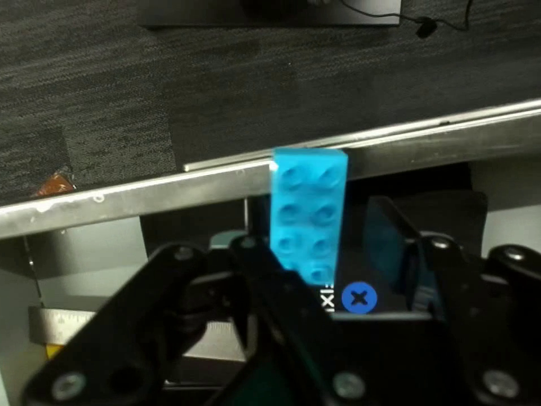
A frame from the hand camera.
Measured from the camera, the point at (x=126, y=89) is 1.194 m away.
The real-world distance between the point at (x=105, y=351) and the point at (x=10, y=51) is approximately 1.435 m.
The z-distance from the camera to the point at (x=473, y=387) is 0.071 m.
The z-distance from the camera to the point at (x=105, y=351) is 0.081 m.
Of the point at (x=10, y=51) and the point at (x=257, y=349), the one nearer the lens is the point at (x=257, y=349).
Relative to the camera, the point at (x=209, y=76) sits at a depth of 1.174 m.
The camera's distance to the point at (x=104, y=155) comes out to 1.228 m.
